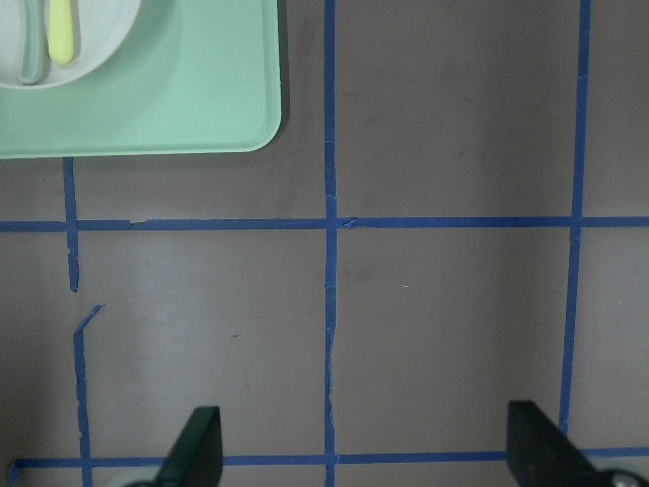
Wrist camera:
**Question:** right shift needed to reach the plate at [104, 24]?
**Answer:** No.

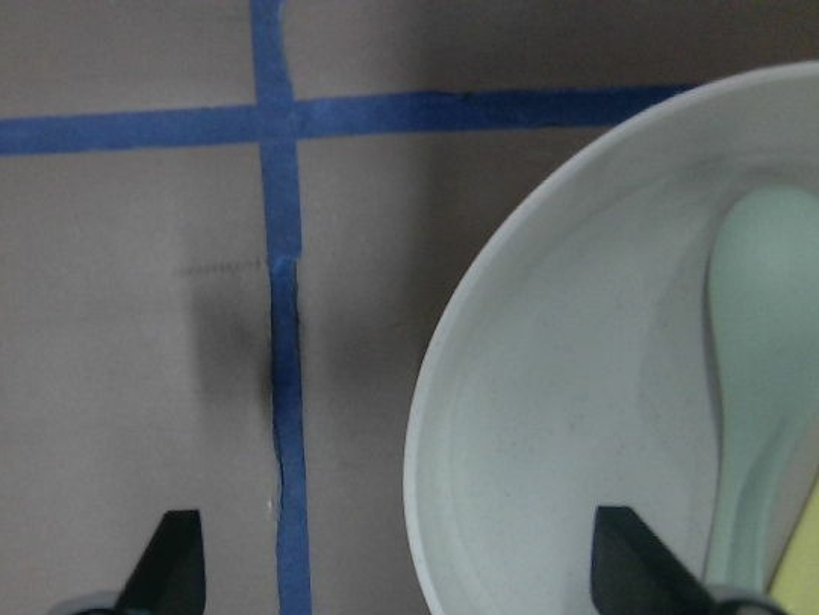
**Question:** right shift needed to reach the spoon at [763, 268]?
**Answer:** Yes.

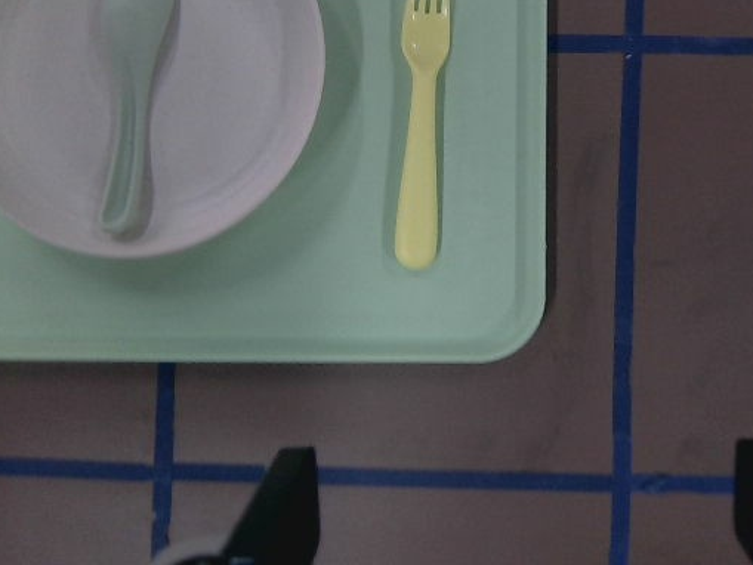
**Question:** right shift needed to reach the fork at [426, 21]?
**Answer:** No.

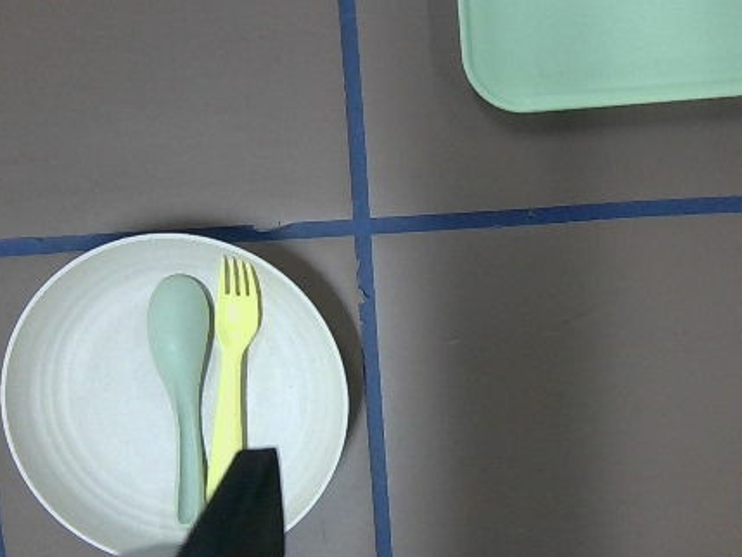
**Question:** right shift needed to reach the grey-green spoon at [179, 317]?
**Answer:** No.

